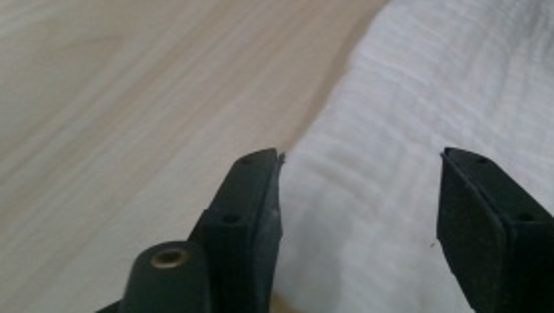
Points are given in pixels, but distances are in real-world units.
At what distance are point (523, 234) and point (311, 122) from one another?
0.105 m

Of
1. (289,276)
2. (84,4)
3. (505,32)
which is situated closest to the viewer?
(289,276)

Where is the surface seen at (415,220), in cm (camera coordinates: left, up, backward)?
(-4.8, -2.2, -14.7)

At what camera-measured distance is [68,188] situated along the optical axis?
0.138m

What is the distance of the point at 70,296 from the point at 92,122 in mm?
56

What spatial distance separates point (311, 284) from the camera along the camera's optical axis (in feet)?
0.429

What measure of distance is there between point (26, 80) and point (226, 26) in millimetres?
74

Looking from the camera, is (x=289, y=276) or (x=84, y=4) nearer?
(x=289, y=276)

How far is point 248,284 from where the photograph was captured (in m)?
0.073

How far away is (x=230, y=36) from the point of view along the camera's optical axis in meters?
0.179

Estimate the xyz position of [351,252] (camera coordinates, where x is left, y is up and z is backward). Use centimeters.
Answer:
(-2.4, -3.1, -13.8)

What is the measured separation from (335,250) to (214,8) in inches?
4.46

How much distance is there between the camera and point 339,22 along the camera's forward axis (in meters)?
0.195

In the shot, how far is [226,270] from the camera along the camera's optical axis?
0.073 metres

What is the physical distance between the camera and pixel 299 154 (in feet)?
0.487

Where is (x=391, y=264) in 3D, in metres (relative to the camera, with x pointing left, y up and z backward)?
(-0.038, -0.035, -0.139)

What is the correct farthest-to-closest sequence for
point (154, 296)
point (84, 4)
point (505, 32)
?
1. point (505, 32)
2. point (84, 4)
3. point (154, 296)

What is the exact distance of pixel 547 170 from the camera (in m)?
0.174

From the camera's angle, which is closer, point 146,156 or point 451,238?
point 451,238

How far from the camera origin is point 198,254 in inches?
2.77

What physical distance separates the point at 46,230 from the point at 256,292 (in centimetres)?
8.4

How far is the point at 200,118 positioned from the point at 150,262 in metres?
0.094

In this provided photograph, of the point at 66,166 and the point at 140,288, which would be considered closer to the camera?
the point at 140,288
